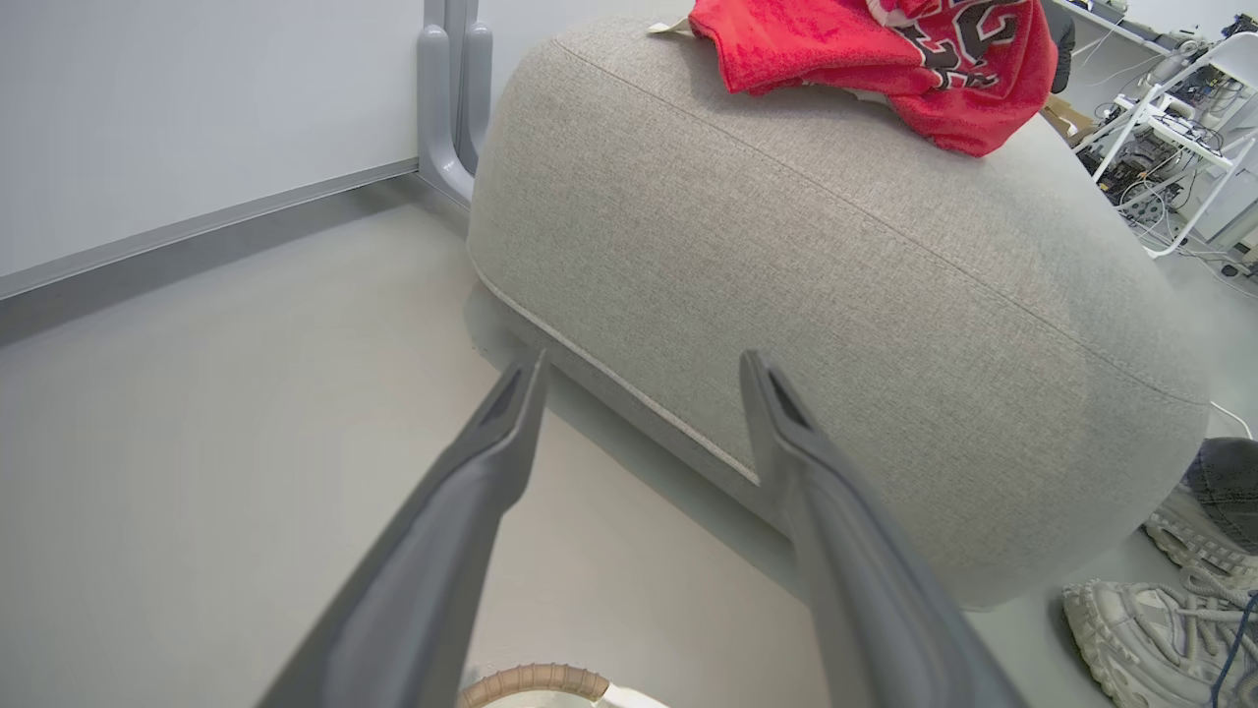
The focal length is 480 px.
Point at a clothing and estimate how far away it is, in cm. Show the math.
Pixel: (958, 65)
Edge pixels: (723, 78), (1053, 78)
Span in the image = 1053 − 723 = 330 px
Physical span ≈ 21.7 cm
Distance = focal length × physical span / span in the image = 480 × 21.7 / 330 = 31.6 cm
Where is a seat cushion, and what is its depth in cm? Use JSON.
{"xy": [710, 224], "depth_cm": 31.4}
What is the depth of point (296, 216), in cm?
59.6
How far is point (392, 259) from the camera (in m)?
0.599
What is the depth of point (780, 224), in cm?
30.0
